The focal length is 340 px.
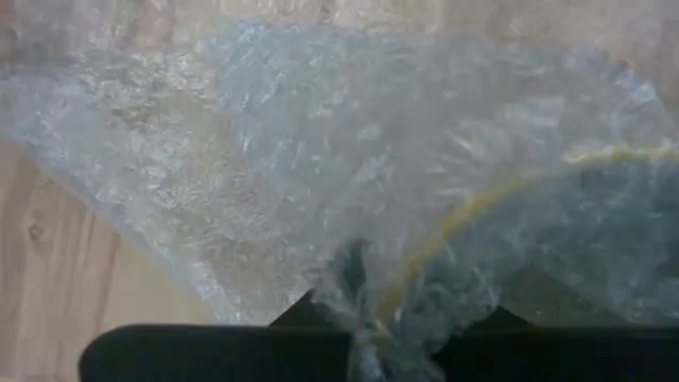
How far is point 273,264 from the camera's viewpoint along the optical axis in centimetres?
15.7

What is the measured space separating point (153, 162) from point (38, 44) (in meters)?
0.07

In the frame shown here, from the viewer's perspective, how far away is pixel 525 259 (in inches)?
5.48

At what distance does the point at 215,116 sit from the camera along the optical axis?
154 mm

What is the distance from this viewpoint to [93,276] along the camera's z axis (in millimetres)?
147

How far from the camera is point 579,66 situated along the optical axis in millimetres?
182

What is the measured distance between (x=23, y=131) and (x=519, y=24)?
0.771 ft

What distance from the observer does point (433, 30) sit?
0.556 ft

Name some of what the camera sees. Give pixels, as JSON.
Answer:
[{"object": "wrap", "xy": [355, 287]}]

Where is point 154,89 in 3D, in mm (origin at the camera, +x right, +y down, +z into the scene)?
(-82, -45, 150)

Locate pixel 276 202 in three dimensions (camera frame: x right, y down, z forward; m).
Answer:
(-0.029, 0.004, 0.159)

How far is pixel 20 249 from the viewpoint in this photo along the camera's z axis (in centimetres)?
14.3

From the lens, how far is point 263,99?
157 mm

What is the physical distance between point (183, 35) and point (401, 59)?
3.95 inches

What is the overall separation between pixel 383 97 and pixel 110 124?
0.399 feet
